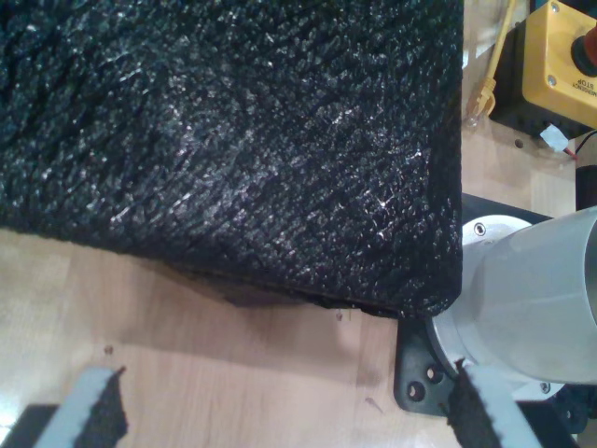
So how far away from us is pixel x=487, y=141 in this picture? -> Approximately 41.5 centimetres.
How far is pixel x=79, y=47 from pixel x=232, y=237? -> Approximately 9.5 centimetres.
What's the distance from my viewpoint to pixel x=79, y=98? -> Approximately 22.1 centimetres.
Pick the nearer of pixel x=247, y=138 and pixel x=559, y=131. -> Pixel x=247, y=138.
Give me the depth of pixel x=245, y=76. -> Approximately 24.9 centimetres.
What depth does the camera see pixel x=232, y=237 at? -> Approximately 22.9 centimetres.
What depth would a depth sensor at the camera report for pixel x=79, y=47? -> Approximately 22.5 centimetres.
